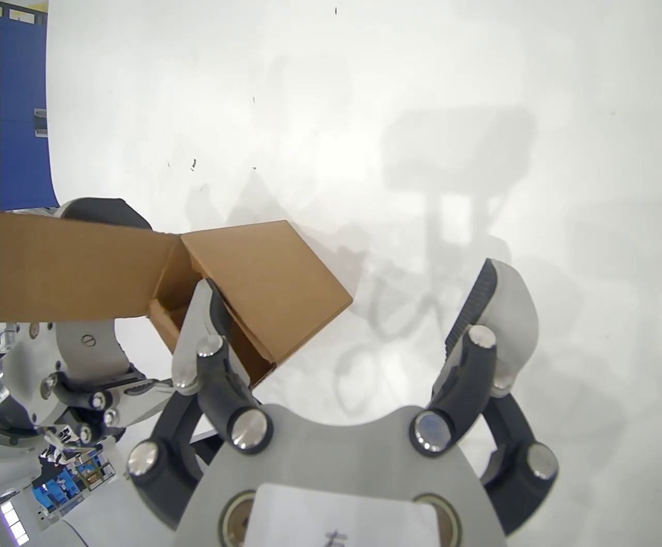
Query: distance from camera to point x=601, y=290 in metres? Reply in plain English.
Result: Around 0.111 m.
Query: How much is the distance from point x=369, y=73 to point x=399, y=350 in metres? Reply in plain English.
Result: Roughly 0.167 m.
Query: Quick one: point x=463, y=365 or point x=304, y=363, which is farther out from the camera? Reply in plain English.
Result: That's point x=304, y=363.
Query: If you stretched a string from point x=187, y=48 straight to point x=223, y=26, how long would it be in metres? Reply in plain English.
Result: Roughly 0.047 m in a straight line.
